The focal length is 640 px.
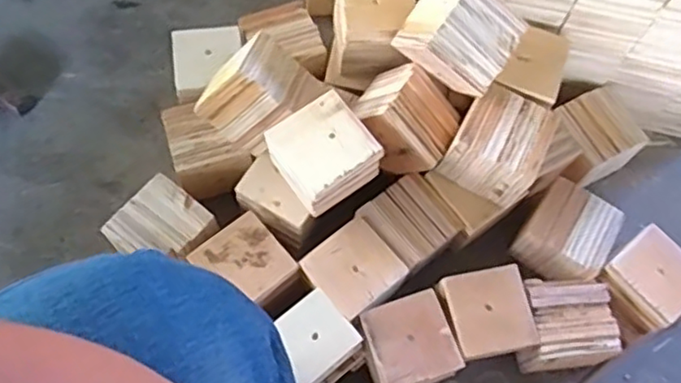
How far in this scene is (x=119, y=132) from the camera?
0.870 meters

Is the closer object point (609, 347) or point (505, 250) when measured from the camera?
point (609, 347)

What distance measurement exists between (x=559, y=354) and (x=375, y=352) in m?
0.202

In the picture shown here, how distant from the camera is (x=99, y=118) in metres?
0.880

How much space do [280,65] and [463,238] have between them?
0.301 metres

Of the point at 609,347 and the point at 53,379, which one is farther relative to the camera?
the point at 609,347

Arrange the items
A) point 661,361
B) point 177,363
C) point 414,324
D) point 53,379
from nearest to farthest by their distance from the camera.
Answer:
1. point 53,379
2. point 177,363
3. point 414,324
4. point 661,361

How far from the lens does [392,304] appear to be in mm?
708

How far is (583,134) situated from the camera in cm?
81.9

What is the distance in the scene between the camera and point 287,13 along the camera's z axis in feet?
2.871

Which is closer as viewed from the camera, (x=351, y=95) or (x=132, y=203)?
(x=132, y=203)

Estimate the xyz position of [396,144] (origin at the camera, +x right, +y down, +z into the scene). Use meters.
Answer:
(0.064, -0.053, 0.734)

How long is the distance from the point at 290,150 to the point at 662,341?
0.533 meters

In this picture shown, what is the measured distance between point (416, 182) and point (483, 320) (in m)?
0.181

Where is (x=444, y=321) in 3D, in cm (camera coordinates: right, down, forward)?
(11.4, 14.3, 70.4)

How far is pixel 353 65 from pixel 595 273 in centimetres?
38.5

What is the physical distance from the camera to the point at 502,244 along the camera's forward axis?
83.6 cm

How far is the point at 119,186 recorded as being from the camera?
0.858 meters

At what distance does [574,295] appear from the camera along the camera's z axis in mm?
730

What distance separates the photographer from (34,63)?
0.911m

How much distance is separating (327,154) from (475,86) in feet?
0.606

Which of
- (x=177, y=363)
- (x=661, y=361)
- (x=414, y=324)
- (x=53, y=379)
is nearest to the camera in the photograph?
(x=53, y=379)

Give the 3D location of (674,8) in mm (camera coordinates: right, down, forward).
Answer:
(378, -207, 725)
